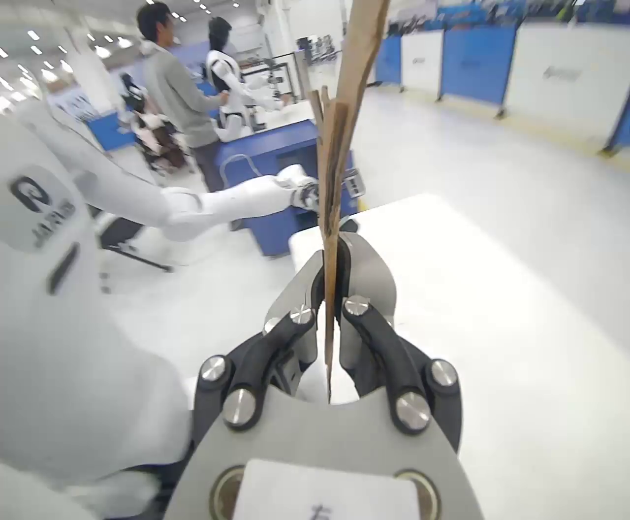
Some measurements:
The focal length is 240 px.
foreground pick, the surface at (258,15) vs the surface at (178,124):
the surface at (178,124)
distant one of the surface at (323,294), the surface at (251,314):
the surface at (251,314)
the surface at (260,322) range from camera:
1.5 metres
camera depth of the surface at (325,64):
5.5 metres
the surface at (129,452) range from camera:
0.3 metres
